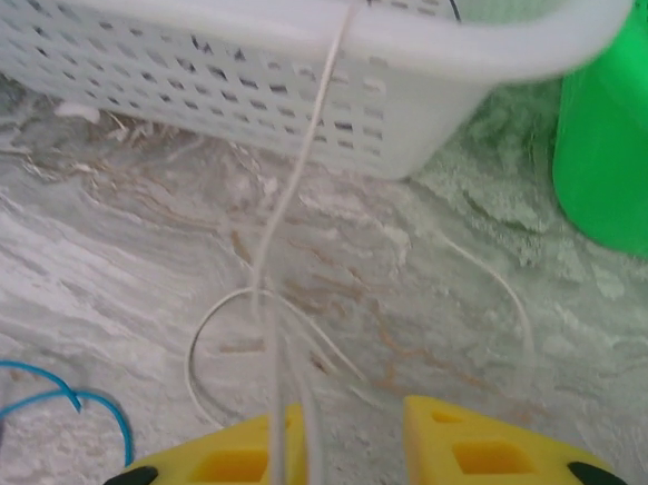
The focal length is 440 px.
Should the operator aim the camera further left or right to push the white basket seen at (224, 62) out of the frame sooner?
right
Assuming x increases rightward, does the green basket seen at (631, 171) have a smaller x-coordinate than the image's centre pixel?
no
Which side of the green basket seen at (631, 171) do I nudge, right or left, so it ends up closer to the middle of the image?
right
